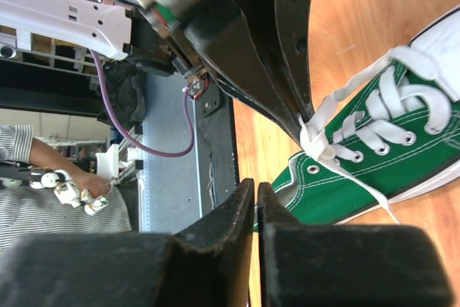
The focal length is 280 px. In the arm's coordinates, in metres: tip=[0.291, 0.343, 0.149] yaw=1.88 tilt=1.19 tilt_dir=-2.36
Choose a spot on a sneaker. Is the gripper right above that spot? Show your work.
Sneaker: pixel (445, 105)
Where the gripper would land: (350, 183)
Offset right in the image: about 0.067 m
Offset up in the image: about 0.047 m
Image right, in the arm's axes = (cos(yaw), sin(yaw)) = (cos(1.88), sin(1.88)) = (-0.304, 0.953)
Image up, in the arm's axes = (-sin(yaw), cos(yaw)) = (-0.953, -0.304)
Move = offset right * image right + offset up * image up = 0.067 * (-0.304, 0.953) + 0.047 * (-0.953, -0.304) = (-0.065, 0.050) m
Target = tip + move = (0.291, 0.343) + (-0.065, 0.050) = (0.226, 0.393) m
Distance to move = sqrt((-0.065)^2 + 0.050^2) = 0.082 m
Lined up (within 0.02 m)? 0.082 >= 0.02, so no
